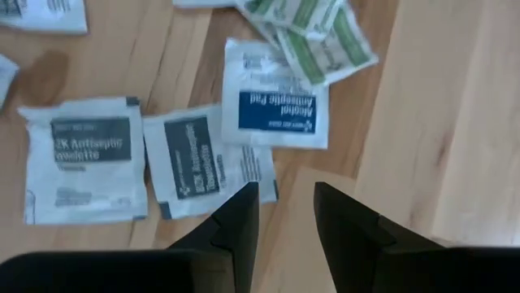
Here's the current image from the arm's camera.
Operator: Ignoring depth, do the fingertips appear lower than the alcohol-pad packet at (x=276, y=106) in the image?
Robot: Yes.
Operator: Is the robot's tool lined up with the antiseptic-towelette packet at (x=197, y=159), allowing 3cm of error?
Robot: no
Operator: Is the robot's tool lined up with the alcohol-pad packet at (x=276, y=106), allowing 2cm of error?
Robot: no
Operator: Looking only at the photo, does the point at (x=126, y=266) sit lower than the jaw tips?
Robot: Yes.
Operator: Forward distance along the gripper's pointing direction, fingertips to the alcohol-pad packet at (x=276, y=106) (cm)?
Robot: Roughly 2.5cm ahead of the tips.
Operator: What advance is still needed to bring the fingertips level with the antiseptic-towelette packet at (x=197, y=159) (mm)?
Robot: That'd be 15mm.
